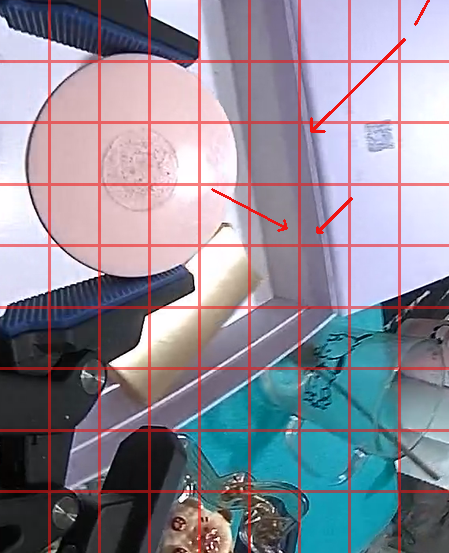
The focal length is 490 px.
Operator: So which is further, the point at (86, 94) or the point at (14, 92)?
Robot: The point at (14, 92)
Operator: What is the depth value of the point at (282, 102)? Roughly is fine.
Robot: Roughly 27cm
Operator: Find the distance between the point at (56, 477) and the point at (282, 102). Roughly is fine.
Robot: Roughly 24cm
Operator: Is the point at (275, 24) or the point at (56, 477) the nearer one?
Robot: The point at (56, 477)
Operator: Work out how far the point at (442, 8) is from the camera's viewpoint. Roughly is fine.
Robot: Roughly 25cm
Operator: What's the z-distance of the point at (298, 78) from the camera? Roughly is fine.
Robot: Roughly 25cm
